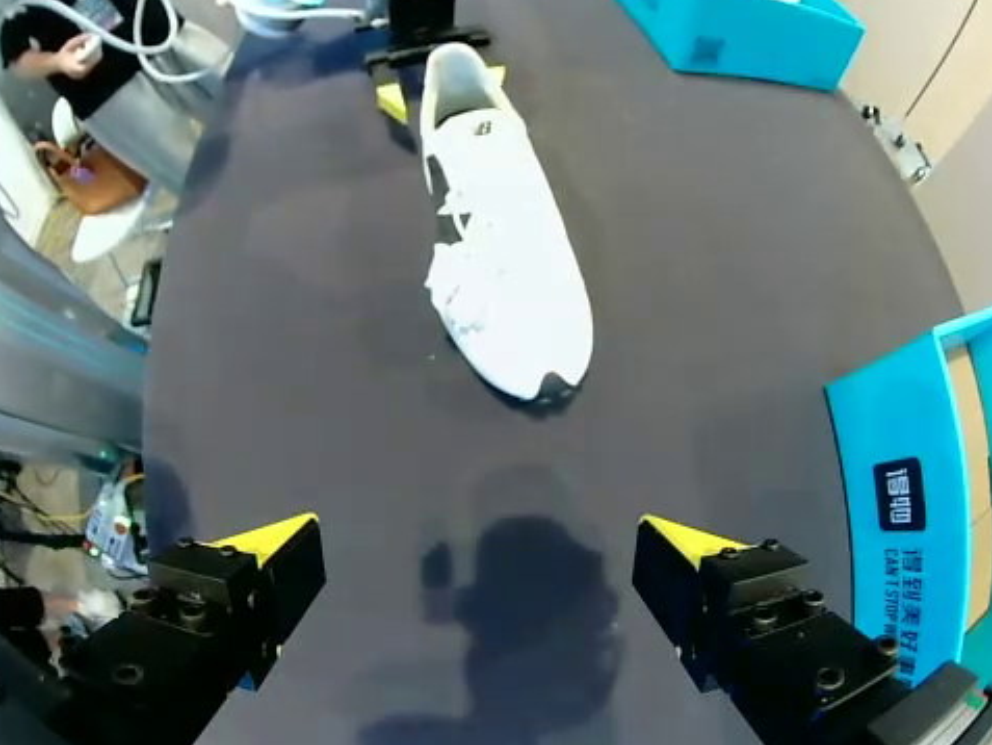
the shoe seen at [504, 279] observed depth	27.9cm
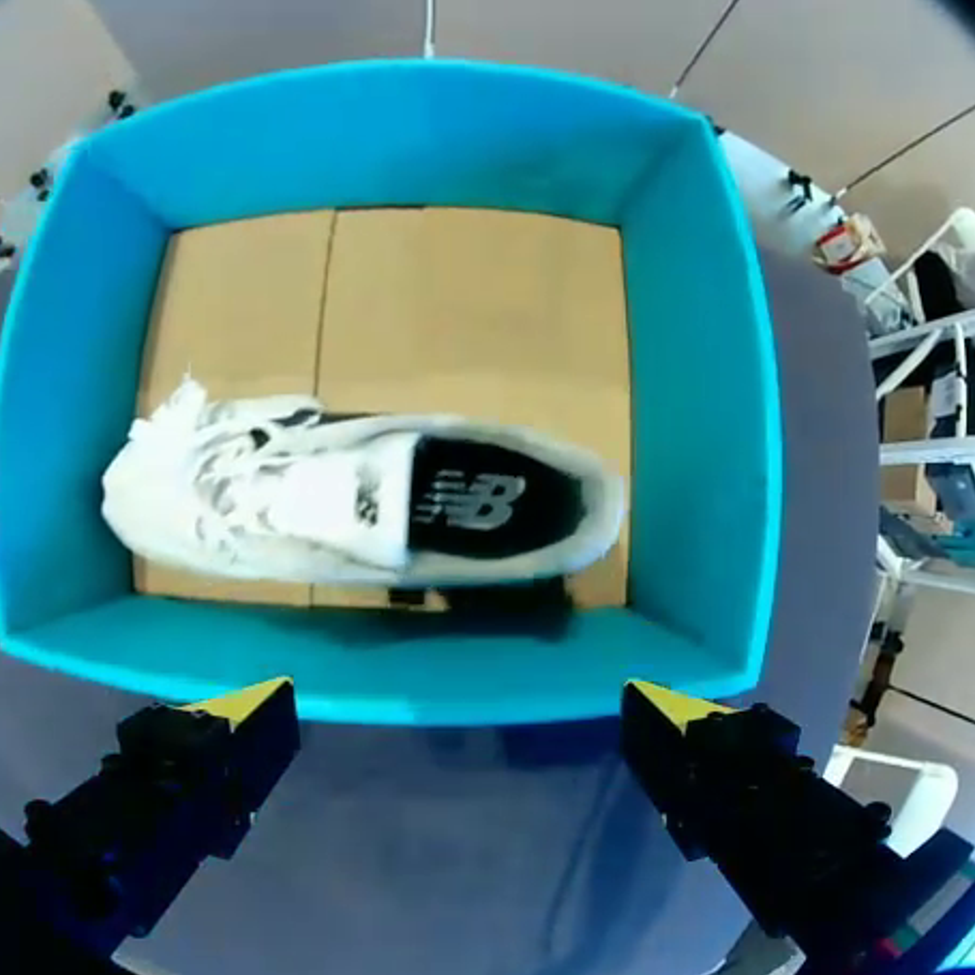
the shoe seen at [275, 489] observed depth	18.4cm
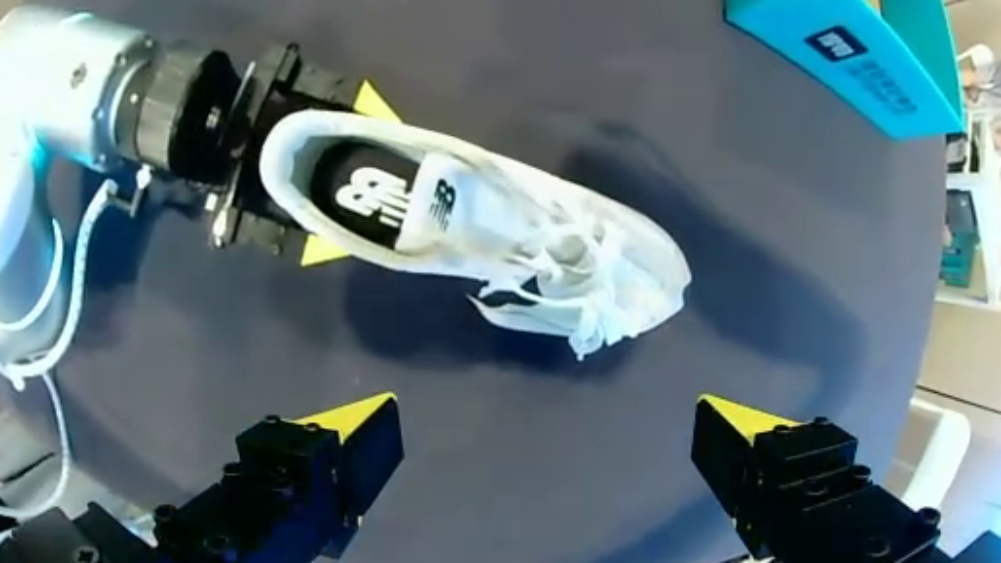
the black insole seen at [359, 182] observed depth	23.5cm
